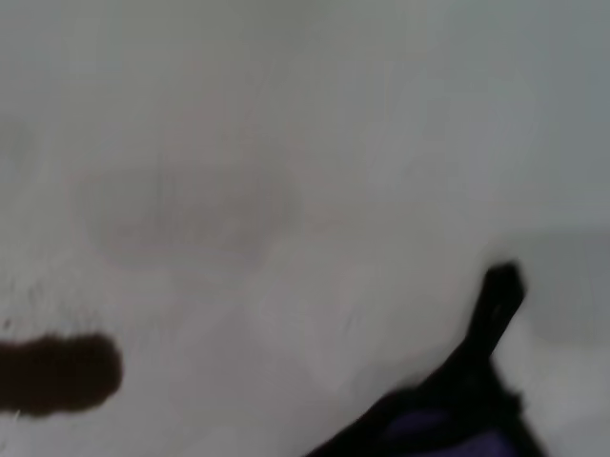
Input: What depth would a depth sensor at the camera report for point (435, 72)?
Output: 33.1 centimetres
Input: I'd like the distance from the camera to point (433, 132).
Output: 32.0 centimetres
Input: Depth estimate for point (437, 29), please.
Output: 34.1 centimetres
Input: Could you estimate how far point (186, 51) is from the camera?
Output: 35.1 centimetres
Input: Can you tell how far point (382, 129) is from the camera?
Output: 32.1 centimetres
